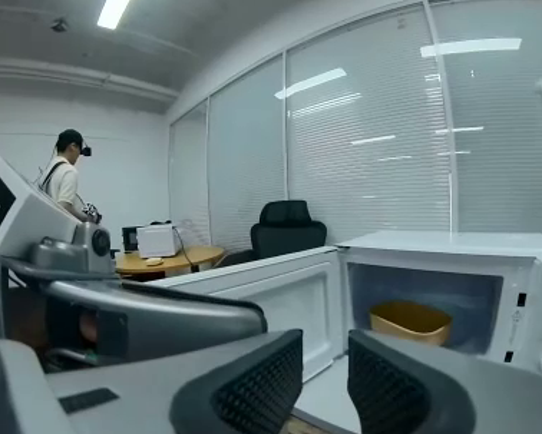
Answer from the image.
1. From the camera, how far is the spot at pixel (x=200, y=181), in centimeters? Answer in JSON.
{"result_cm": 241.6}
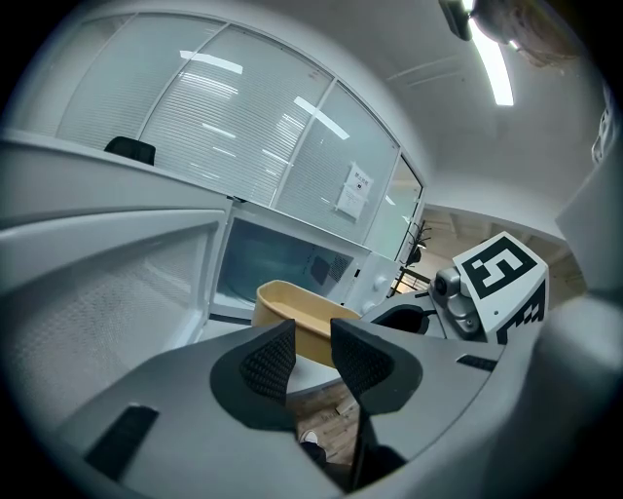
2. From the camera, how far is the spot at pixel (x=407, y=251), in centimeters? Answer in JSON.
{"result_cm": 202.7}
